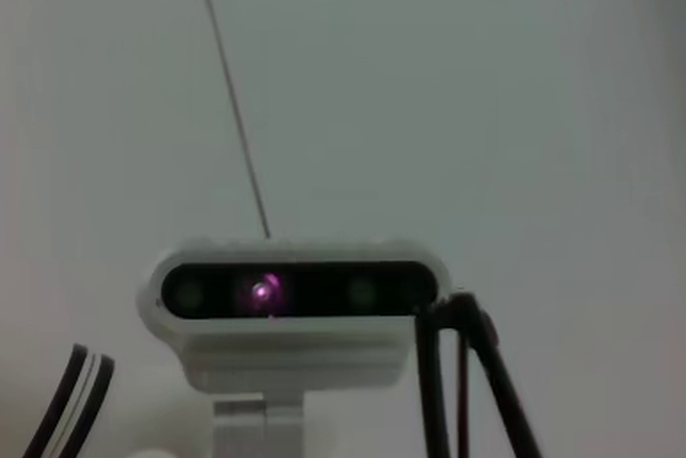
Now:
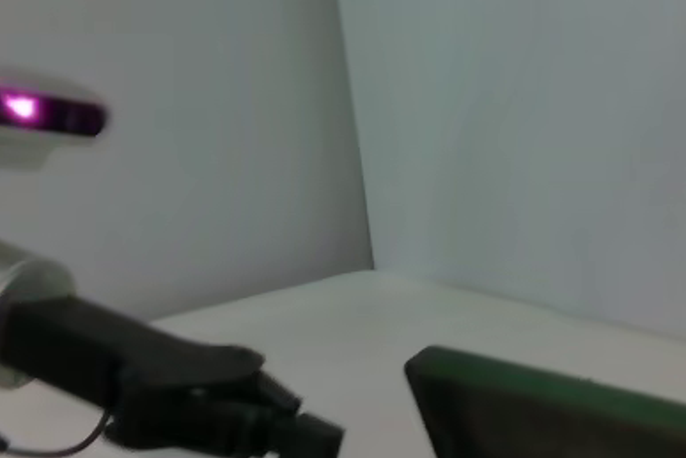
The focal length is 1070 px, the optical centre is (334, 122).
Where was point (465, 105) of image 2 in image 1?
out of view
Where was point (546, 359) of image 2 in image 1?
out of view
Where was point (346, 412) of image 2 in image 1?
out of view
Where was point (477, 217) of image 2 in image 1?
out of view
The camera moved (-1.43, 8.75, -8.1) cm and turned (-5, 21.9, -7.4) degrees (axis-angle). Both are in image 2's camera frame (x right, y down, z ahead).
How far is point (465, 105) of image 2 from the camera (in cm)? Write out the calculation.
Match in image 1: out of view, so can't triangulate
Depth ≈ 79.7 cm
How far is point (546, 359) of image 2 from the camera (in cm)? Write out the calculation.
Match in image 1: out of view, so can't triangulate
Depth ≈ 66.6 cm
